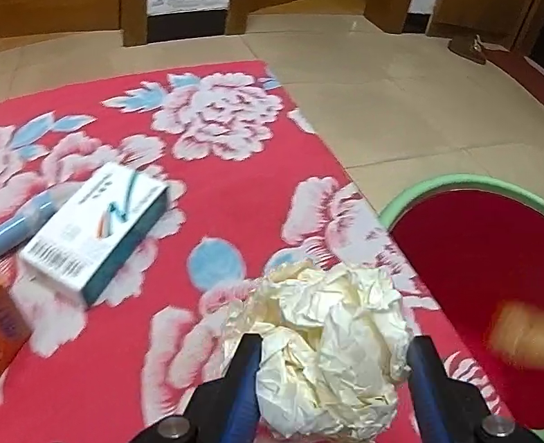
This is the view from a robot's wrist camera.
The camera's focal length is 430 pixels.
<question>Estimate how far from the lens the spot at 56,313 is. Reply in plain English.</question>
<answer>It's about 0.21 m away.</answer>
<question>Work out how much farther the spot at 441,46 lies from the camera than the spot at 296,64 does. Reply in plain English.</question>
<answer>Approximately 0.45 m.</answer>
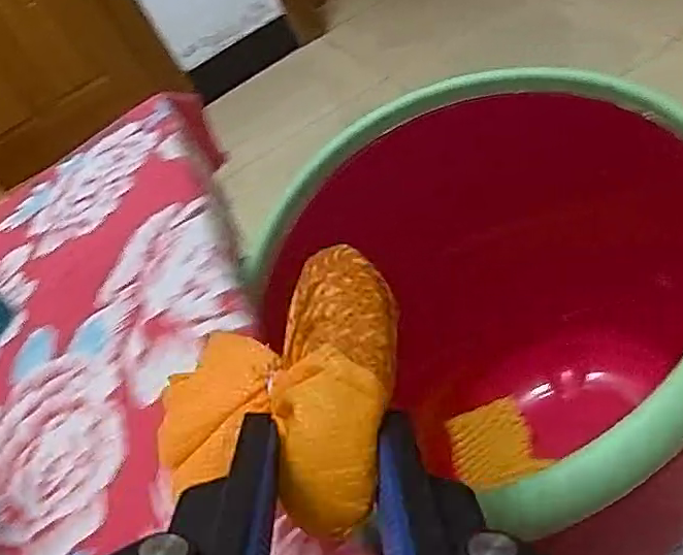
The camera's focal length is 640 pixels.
<question>Estimate how far from the lens the spot at 5,345 is. Reply in plain English.</question>
<answer>It's about 0.32 m away.</answer>
<question>Work out how much farther the spot at 327,11 lies from the camera than the spot at 320,104 does. Reply in plain English.</question>
<answer>Approximately 0.45 m.</answer>
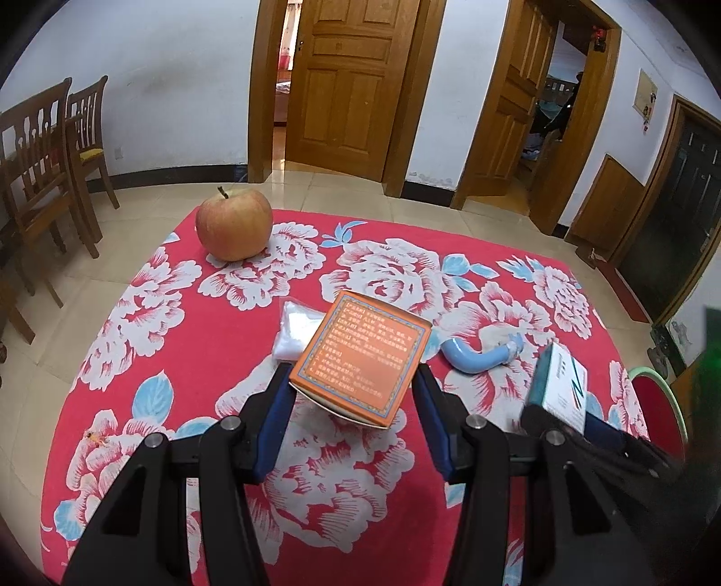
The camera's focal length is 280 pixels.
<question>Estimate how far from the lens the spot at 125,312 is. Reply in plain English.</question>
<answer>It's about 0.17 m away.</answer>
<question>Work out how much farther the spot at 306,67 lies from the camera than the spot at 572,372 does. Reply in plain English.</question>
<answer>Approximately 1.20 m.</answer>
